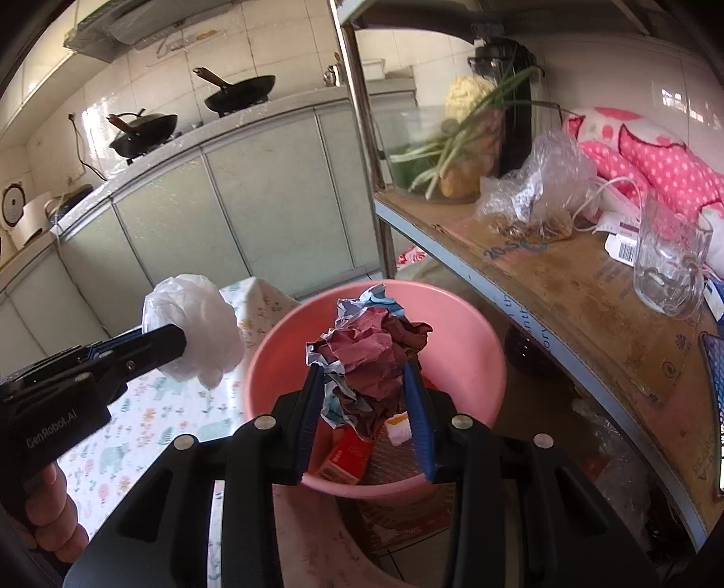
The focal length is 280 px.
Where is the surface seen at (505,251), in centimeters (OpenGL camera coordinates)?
(15.0, 5.0, -26.5)

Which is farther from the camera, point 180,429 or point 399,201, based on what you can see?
point 399,201

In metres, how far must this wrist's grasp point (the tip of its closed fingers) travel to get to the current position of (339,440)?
0.212

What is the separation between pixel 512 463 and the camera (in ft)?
0.199

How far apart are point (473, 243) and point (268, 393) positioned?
26.7 centimetres

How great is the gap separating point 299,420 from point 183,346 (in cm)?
8.6

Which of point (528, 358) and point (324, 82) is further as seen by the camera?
point (324, 82)

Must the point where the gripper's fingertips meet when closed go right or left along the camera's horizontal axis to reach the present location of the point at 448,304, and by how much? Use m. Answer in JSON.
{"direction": "right", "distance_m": 0.086}

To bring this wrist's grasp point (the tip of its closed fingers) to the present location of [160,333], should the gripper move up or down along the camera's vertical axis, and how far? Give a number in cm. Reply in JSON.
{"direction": "up", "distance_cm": 1.9}

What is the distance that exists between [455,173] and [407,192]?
9.3 centimetres

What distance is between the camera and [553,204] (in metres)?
0.221

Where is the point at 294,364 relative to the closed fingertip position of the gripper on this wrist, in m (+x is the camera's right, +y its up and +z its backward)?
(-0.074, -0.034, -0.155)

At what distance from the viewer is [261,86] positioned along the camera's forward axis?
809 mm

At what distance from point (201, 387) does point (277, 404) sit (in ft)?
0.728

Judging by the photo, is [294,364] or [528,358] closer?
[294,364]

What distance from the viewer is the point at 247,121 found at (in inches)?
27.46

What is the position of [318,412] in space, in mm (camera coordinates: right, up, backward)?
(-18, -44, -101)

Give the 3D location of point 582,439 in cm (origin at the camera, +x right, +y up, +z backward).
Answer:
(39.8, -25.6, -33.9)

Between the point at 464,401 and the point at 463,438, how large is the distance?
9.90 inches

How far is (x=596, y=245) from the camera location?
233 mm

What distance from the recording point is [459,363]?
0.290 metres

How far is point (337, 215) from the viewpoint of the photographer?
39.47 inches

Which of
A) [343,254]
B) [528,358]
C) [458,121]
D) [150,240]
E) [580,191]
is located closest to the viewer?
[580,191]

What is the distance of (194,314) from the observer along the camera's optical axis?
130 mm

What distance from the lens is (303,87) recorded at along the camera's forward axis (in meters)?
1.107

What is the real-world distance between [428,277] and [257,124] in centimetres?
72.5

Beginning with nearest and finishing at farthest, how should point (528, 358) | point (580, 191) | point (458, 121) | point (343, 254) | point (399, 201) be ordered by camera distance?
point (580, 191)
point (458, 121)
point (399, 201)
point (528, 358)
point (343, 254)
